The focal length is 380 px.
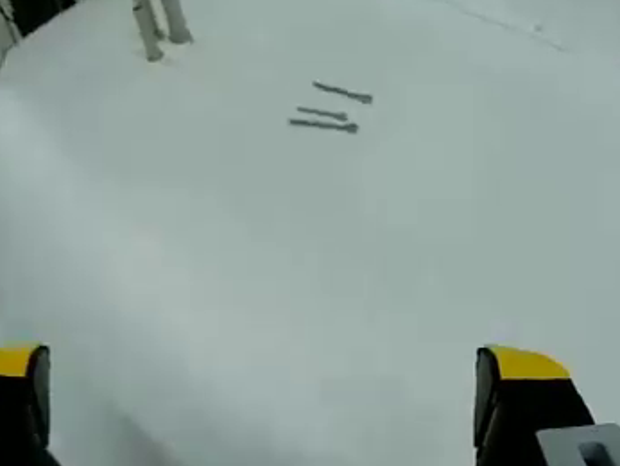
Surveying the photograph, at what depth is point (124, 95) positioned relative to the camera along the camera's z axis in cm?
29.5

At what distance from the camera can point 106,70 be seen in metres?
0.321

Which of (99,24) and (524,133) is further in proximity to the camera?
(99,24)

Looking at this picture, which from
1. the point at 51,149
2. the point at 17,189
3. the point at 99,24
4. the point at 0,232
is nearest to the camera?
the point at 0,232

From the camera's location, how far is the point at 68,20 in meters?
0.415

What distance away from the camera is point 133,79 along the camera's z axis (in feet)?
1.008

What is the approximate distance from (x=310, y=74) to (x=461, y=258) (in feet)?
0.634

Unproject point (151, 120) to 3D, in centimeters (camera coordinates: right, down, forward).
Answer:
(-12.5, -8.8, 27.4)

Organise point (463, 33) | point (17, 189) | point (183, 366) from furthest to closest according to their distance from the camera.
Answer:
point (463, 33)
point (17, 189)
point (183, 366)

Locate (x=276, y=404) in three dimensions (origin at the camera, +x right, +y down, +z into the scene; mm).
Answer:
(-13, 82, 168)

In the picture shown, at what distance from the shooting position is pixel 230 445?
0.157 metres

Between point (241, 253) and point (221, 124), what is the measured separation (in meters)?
0.111

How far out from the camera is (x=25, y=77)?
1.101 feet

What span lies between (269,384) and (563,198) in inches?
8.60

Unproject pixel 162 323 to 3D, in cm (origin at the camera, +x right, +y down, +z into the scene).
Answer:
(-7.7, 5.0, 19.0)

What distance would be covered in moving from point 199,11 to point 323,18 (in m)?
0.151

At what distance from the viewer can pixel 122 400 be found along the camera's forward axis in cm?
16.6

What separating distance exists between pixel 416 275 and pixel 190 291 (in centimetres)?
12.3

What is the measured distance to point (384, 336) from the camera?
0.605ft

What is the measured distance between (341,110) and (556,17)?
368mm

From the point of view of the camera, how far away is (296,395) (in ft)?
0.557

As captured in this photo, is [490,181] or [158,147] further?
[158,147]

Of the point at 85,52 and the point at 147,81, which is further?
the point at 85,52
